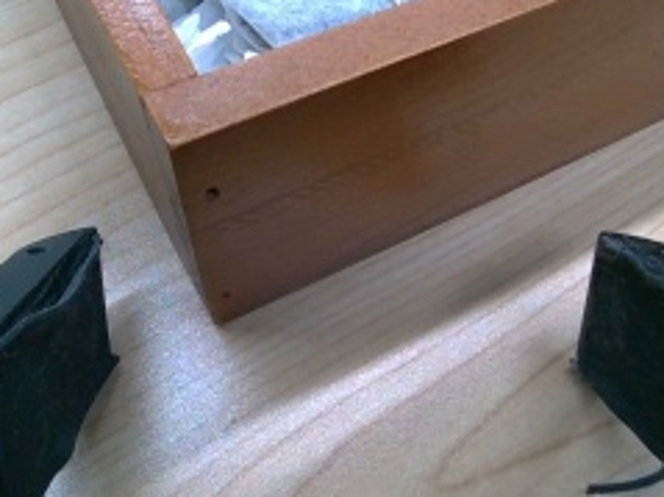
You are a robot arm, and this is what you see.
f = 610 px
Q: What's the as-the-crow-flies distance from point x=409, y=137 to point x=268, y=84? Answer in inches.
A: 1.0 inches.
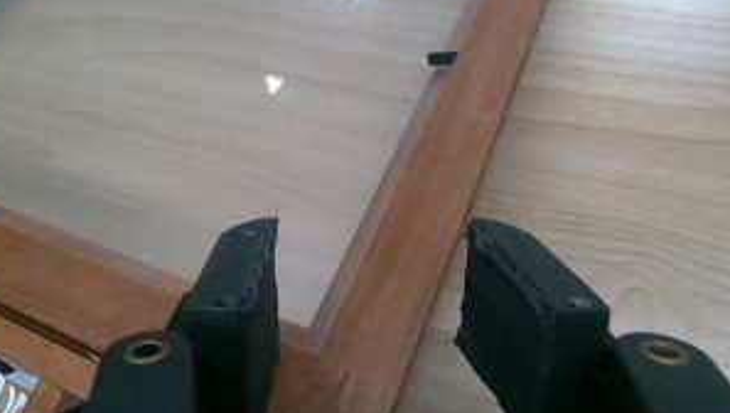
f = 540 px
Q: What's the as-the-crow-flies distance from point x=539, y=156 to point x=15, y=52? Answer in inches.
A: 8.8 inches.
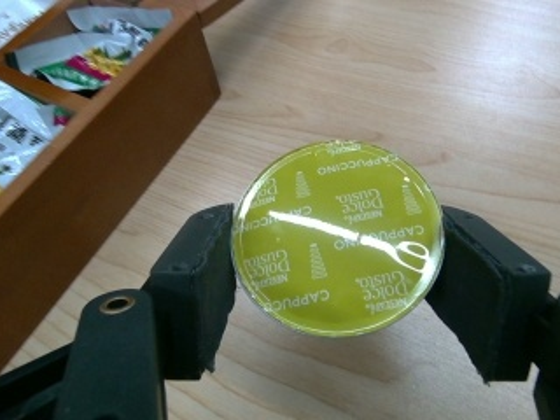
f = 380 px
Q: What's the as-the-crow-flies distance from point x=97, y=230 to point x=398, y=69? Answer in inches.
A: 7.0 inches.
